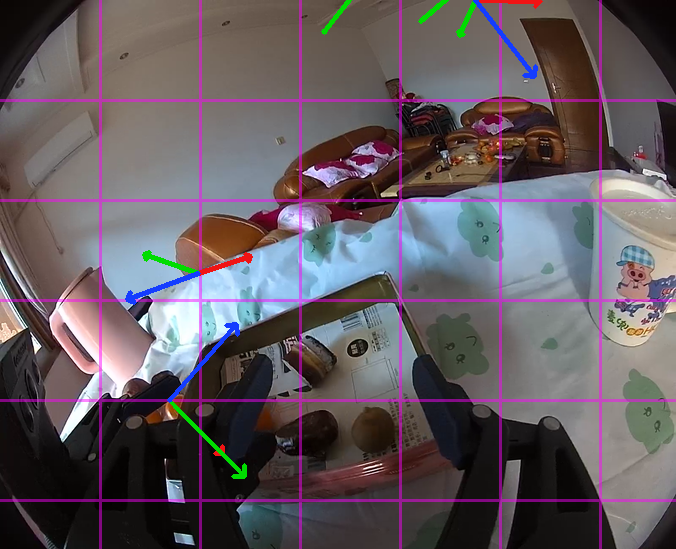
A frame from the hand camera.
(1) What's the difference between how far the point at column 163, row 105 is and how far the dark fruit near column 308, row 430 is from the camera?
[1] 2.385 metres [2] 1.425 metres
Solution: [2] 1.425 metres
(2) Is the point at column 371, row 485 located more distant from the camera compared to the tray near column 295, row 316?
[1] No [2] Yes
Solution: [1] No
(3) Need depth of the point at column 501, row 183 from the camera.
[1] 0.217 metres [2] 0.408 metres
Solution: [1] 0.217 metres
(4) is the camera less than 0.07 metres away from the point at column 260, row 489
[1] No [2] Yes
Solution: [1] No
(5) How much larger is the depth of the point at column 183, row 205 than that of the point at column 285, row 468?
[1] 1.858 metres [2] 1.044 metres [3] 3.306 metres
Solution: [1] 1.858 metres
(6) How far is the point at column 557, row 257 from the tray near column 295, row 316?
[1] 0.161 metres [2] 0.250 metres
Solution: [2] 0.250 metres
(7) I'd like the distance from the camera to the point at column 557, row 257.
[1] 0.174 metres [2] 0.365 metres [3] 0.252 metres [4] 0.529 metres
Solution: [1] 0.174 metres
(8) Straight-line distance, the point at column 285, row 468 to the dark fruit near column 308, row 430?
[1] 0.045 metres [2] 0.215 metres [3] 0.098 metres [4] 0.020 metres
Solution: [1] 0.045 metres
